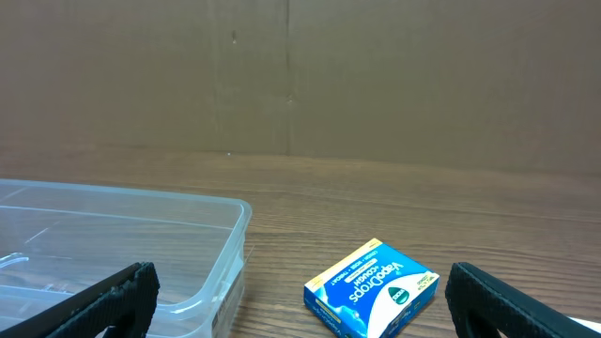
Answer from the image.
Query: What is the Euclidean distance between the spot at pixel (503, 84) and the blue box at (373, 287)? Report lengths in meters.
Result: roughly 0.453 m
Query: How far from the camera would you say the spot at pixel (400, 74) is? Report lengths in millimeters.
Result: roughly 541 mm
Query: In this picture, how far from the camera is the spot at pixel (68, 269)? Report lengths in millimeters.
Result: roughly 346 mm
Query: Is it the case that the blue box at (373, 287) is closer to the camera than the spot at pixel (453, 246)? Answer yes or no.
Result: yes
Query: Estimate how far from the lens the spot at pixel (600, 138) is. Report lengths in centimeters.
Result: roughly 54.2 cm
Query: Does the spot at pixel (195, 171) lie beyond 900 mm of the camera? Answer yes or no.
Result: no
